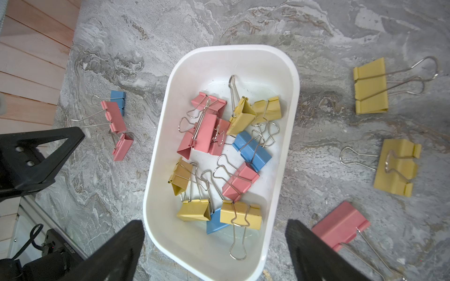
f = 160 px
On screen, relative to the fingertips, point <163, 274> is lower.
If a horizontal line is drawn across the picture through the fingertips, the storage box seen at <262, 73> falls above it.
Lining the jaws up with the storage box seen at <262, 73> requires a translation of 6.1 centimeters to the right and 6.7 centimeters up.
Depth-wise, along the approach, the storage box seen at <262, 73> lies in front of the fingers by 16.3 centimeters.
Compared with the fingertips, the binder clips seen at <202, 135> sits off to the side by 2.1 centimeters to the left.
